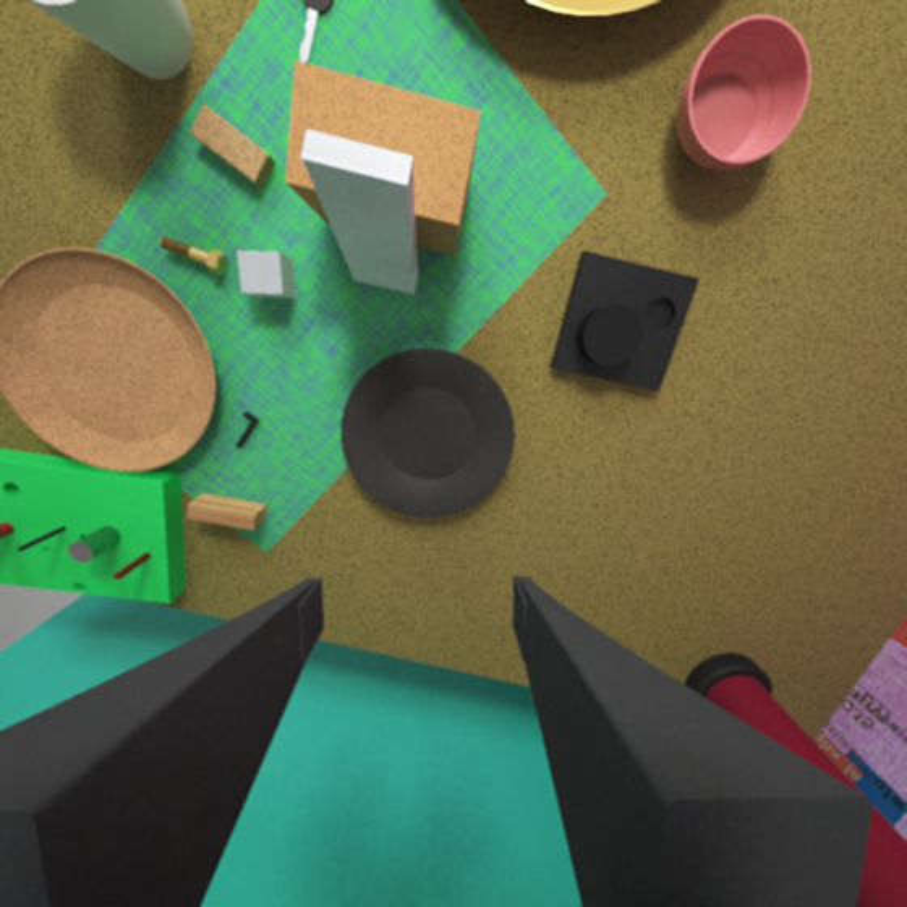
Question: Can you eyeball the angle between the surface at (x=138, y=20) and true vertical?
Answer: 9°

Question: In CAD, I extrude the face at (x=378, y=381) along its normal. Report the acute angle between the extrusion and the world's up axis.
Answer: 16°

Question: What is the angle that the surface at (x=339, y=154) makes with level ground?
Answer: 15°

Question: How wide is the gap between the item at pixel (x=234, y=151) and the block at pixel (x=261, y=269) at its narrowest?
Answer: 49mm

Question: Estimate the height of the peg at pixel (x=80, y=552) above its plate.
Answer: 30mm

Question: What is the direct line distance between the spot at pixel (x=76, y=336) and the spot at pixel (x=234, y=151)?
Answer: 205mm

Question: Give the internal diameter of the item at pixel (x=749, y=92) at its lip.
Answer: 78mm

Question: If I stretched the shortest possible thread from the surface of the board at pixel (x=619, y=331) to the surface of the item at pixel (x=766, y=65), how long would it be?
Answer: 71mm

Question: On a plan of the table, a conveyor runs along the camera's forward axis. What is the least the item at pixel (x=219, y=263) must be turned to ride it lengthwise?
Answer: 66°

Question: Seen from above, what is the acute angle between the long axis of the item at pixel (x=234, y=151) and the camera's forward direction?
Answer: 50°

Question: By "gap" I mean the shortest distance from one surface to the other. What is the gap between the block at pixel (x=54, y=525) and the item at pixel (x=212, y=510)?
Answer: 20mm

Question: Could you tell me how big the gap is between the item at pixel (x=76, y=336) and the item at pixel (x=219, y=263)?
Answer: 22mm

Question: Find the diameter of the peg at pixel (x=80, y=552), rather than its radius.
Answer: 20mm

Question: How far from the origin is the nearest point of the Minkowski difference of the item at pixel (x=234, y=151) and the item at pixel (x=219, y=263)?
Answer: 58mm

